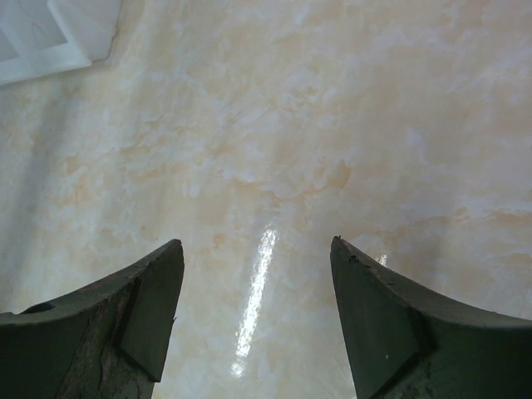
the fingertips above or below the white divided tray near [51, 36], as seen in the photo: below
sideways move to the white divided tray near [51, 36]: left by 10.5 inches
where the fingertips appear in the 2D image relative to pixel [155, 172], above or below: below
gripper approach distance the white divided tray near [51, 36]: 13.5 inches
